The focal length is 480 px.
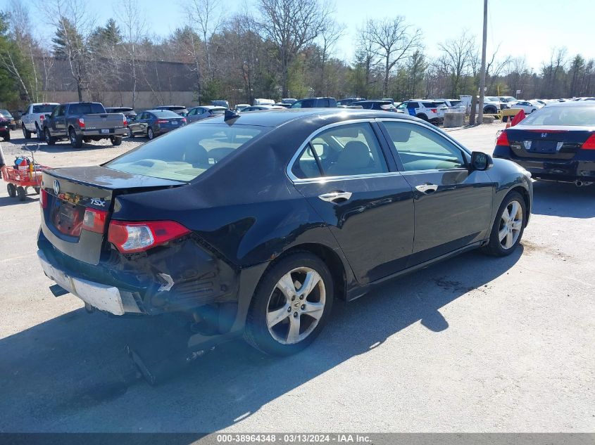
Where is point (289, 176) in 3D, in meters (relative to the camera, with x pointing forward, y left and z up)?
(3.36, 0.05, 0.32)

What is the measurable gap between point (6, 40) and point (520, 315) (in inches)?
2012

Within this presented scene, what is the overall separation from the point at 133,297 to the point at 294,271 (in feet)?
3.60

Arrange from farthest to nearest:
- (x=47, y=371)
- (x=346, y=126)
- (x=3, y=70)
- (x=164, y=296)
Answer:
1. (x=3, y=70)
2. (x=346, y=126)
3. (x=47, y=371)
4. (x=164, y=296)

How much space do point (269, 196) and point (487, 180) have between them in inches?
107

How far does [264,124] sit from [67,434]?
2414 mm

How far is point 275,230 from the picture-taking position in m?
3.12

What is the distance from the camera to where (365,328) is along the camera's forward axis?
3854 millimetres

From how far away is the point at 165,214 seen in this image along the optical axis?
2.80m

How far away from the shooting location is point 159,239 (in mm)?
2770

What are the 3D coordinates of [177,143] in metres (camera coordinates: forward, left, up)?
(3.92, 0.97, 0.64)

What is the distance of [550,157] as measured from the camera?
8.05 metres

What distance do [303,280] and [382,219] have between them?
844mm

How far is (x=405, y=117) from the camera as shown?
14.5 ft

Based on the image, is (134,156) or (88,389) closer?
(88,389)

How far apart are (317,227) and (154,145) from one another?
66.1 inches

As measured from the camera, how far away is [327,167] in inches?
144

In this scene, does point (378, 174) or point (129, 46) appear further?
point (129, 46)

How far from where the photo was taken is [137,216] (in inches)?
109

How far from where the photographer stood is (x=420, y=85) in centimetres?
6256

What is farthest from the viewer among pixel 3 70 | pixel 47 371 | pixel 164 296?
pixel 3 70

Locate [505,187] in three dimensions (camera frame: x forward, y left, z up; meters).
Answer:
(5.10, -2.19, 0.37)

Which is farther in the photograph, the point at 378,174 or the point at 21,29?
the point at 21,29
